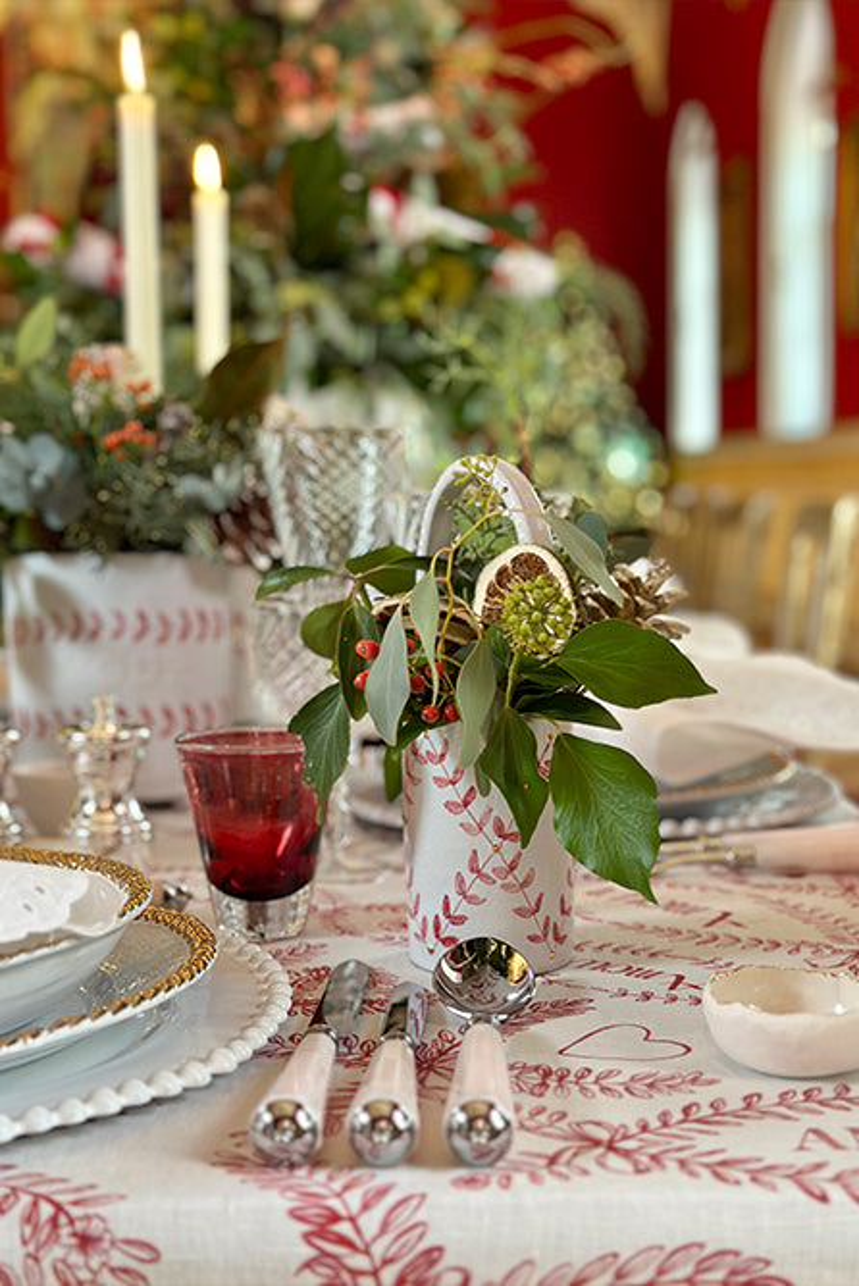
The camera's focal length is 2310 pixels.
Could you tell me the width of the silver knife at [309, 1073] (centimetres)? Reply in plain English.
The width across the silver knife at [309, 1073] works out to 1.8 cm.
